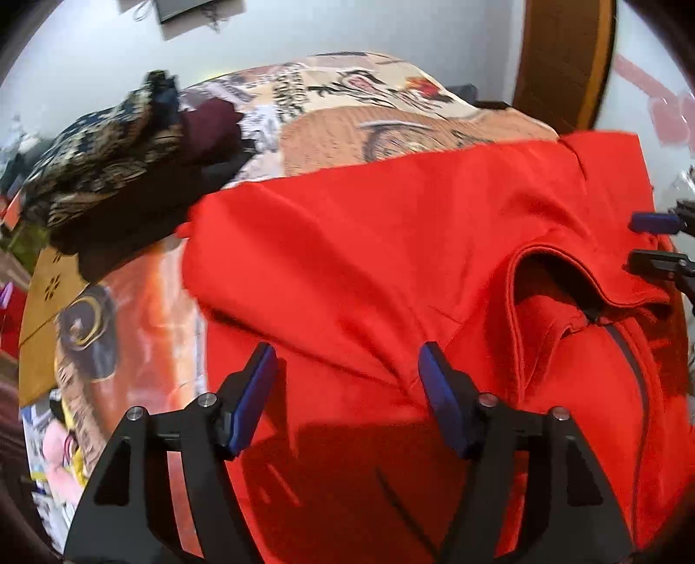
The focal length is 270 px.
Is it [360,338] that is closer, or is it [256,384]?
[256,384]

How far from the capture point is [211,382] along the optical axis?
133mm

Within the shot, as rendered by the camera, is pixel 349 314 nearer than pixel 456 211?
Yes

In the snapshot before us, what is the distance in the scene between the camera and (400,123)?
306 millimetres

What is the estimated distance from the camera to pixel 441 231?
162 millimetres

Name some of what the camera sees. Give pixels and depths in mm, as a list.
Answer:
- hoodie [391, 242]: 164 mm

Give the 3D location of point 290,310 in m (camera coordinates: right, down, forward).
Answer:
(-0.030, 0.016, 0.139)

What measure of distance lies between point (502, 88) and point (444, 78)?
65.4cm

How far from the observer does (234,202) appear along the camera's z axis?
181 mm

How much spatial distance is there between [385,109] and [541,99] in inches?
75.09

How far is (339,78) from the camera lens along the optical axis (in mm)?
503

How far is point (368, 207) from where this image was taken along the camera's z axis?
0.180 meters

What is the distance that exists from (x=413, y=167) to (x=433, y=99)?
0.439 m

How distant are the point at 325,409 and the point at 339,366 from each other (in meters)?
0.023

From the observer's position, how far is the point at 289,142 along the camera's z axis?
293mm

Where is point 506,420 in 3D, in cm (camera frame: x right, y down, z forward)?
(4.7, 4.2, 6.1)

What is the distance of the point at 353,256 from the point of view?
152 millimetres
